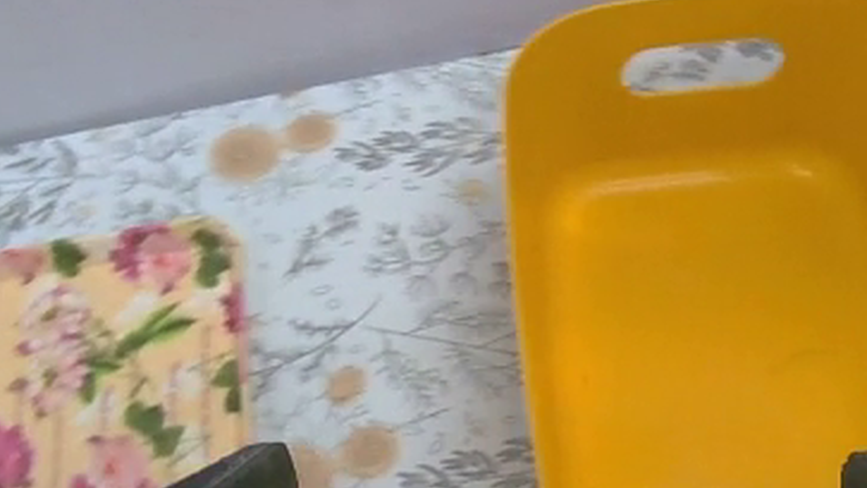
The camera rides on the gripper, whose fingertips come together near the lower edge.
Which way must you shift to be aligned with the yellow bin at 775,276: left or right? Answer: right
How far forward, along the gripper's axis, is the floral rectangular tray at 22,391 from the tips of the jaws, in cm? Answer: approximately 21.4 centimetres
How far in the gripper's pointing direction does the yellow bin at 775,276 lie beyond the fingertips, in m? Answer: approximately 0.276 metres
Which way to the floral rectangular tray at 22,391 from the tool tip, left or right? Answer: left
